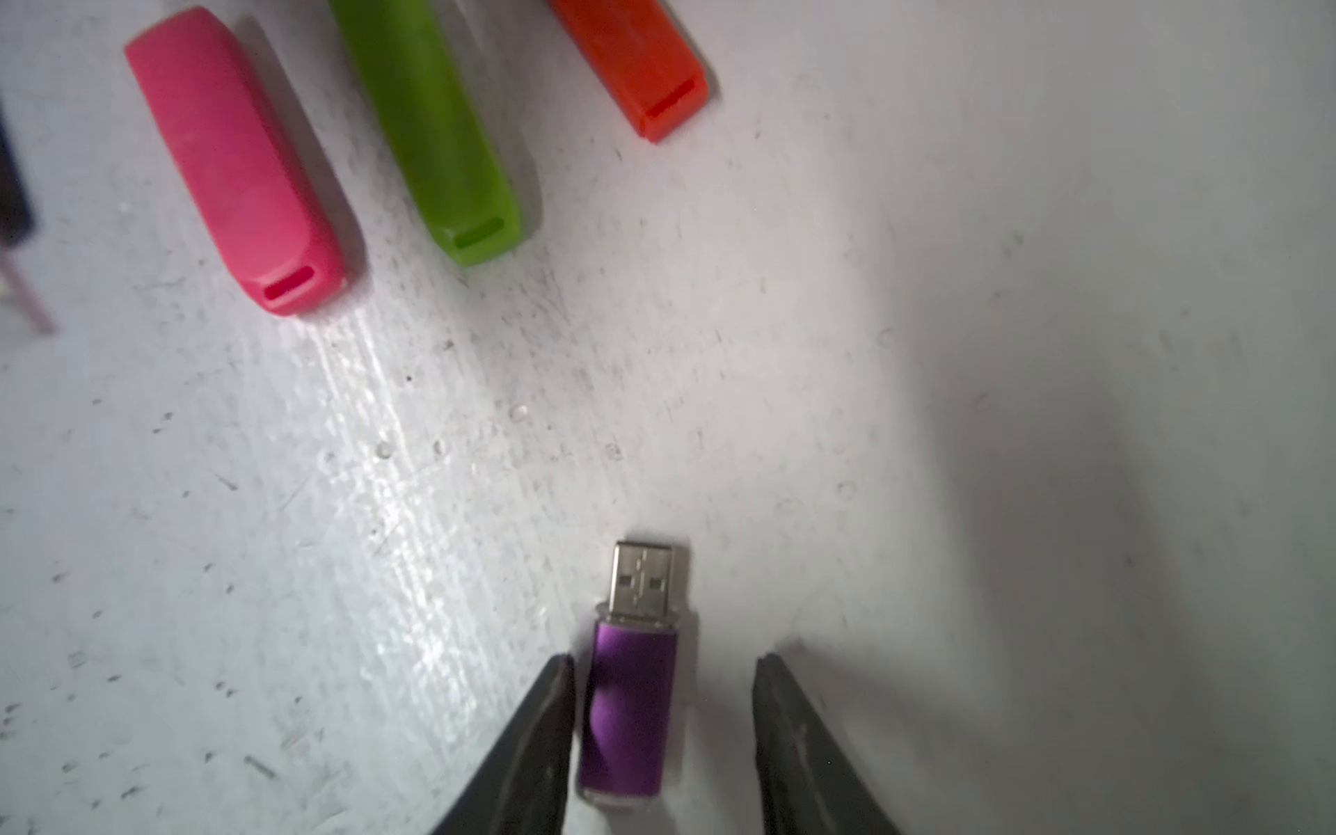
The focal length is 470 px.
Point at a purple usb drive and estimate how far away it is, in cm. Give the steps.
Pixel: (628, 694)
Opposite edges: (590, 671), (672, 680)
Size in the image = sqrt((672 - 590)^2 + (680 - 671)^2) = 82 px
Real size ≈ 1.6 cm
Depth = focal length * real size / size in the image = 470 * 1.6 / 82 = 9.2 cm
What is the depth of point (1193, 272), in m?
0.10
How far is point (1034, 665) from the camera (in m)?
0.10
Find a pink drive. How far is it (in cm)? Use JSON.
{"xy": [234, 154], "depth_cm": 9.1}
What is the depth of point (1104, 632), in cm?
10.1
